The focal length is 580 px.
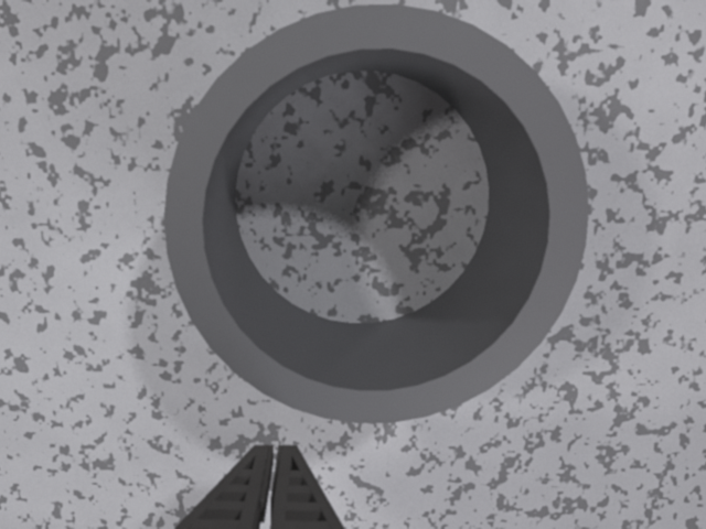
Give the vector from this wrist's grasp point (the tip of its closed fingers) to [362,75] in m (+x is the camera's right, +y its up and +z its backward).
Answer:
(0.020, 0.098, -0.033)

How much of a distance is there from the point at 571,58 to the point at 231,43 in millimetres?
97

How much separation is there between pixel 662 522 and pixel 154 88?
21.9 cm

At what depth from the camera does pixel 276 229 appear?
0.571ft

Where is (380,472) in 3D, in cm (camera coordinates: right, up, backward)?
(0.9, -7.0, -19.5)

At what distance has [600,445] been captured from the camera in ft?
0.64

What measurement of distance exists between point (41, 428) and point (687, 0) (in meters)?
0.23

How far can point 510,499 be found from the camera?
20.0 cm

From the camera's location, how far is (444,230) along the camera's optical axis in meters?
0.18

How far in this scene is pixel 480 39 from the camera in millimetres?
119

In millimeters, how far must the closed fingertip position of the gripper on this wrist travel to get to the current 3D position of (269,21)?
116

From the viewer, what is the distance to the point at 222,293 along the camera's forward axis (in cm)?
13.1

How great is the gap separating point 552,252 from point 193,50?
0.11 meters

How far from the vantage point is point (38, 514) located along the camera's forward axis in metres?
0.19

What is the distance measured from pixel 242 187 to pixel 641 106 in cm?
11.8

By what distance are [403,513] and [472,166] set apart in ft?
0.39

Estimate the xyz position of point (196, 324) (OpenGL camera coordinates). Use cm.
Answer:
(-3.6, -1.4, -13.0)

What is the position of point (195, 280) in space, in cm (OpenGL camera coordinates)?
(-3.5, -0.4, -12.7)

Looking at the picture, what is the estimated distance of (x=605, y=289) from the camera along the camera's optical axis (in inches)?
7.23

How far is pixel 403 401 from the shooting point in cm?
13.7
